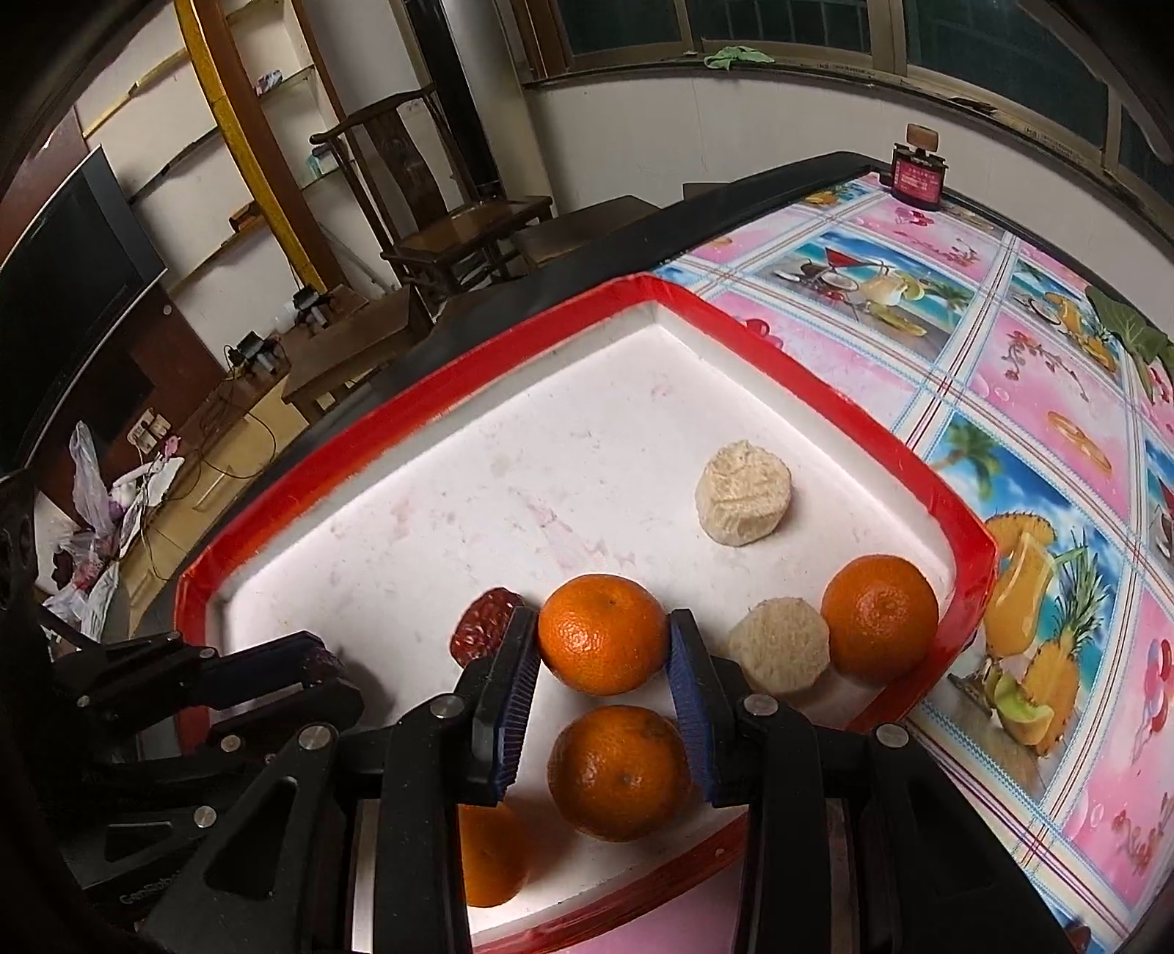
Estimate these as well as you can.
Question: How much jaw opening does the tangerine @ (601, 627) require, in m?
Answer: 0.03 m

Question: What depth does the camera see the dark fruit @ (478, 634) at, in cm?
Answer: 13 cm

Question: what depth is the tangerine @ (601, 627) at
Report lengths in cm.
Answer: 11 cm

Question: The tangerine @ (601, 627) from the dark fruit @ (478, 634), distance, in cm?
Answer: 4 cm

